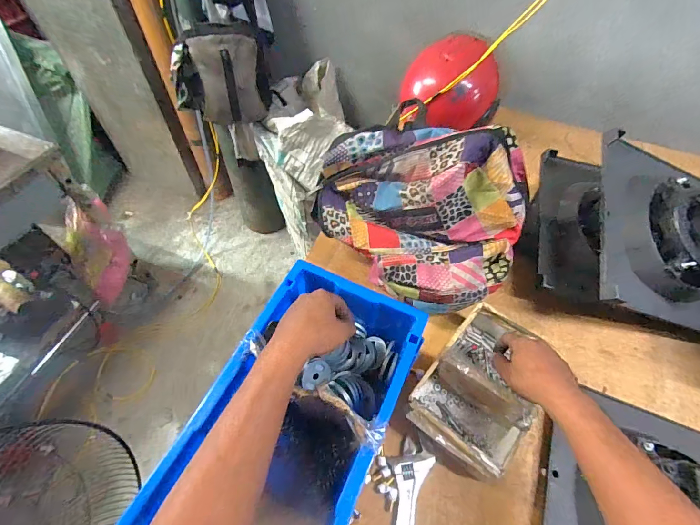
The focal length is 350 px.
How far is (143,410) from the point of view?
4.427 ft

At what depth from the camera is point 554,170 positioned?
70.6cm

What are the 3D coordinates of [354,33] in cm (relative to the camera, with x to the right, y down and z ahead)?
(1.5, -72.4, 110.7)

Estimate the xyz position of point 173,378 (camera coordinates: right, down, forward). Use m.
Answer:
(-0.731, 0.480, 1.453)

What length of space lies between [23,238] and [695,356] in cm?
179.5

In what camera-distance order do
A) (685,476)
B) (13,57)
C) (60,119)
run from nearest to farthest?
1. (685,476)
2. (13,57)
3. (60,119)

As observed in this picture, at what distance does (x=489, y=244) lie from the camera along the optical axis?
1.863ft

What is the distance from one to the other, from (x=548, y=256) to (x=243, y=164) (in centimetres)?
115.5

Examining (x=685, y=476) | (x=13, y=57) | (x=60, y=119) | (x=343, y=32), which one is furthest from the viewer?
(x=60, y=119)

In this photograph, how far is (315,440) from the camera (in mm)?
515

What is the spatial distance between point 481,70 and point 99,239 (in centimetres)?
132.3

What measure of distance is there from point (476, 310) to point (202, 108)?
3.191 ft

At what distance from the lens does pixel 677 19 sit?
2.735 ft

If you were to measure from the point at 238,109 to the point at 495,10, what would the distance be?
2.492 feet

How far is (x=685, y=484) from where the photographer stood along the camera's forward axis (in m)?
0.440

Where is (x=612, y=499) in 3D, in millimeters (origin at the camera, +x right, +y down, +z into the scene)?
(252, 228, 338)

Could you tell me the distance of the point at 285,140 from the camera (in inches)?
43.20

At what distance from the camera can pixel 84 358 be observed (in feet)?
4.336

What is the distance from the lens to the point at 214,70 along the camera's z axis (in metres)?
0.976

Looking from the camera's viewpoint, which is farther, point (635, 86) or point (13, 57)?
point (13, 57)

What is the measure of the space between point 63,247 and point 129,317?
0.357m

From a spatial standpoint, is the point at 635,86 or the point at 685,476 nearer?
the point at 685,476

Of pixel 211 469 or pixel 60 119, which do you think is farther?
pixel 60 119
